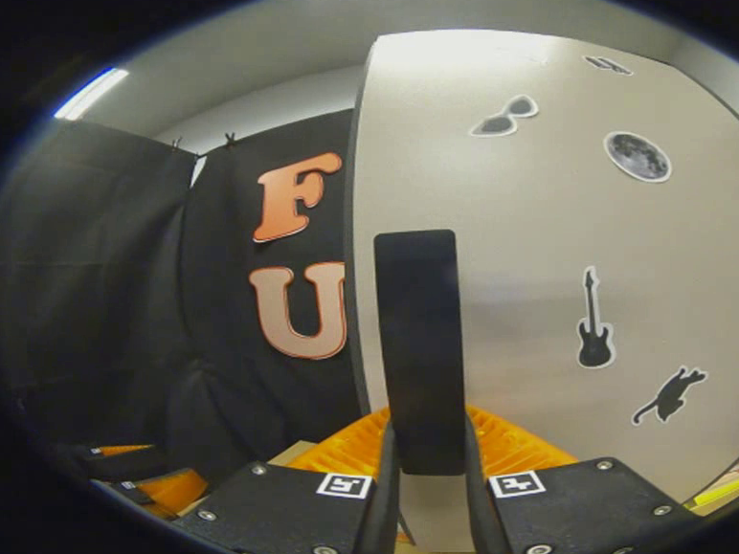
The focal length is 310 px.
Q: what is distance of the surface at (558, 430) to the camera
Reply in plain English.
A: It's about 0.117 m away.
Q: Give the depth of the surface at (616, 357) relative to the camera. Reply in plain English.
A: I'd say 0.112 m.
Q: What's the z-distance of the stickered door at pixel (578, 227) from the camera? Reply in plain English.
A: Around 0.125 m.
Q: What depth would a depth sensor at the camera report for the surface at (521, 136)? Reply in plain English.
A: 0.138 m from the camera.
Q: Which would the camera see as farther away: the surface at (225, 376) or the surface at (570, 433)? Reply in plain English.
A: The surface at (225, 376) sits farther back.
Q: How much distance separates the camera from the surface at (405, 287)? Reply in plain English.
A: It's about 0.115 m away.
